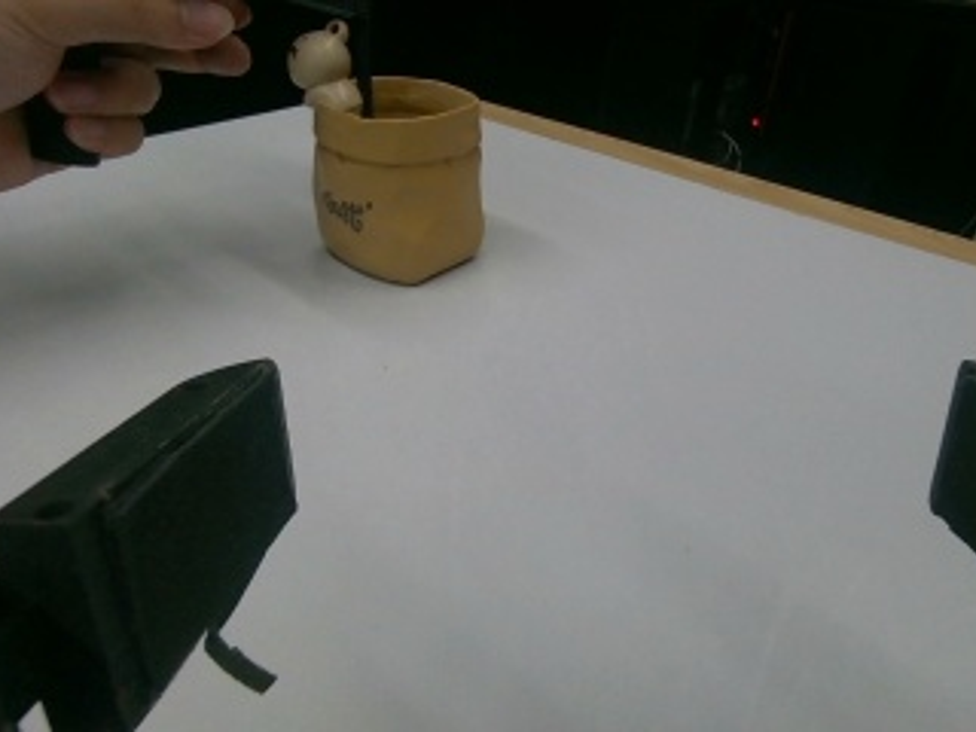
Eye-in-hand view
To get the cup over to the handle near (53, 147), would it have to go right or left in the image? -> Left
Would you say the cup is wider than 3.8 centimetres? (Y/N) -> Y
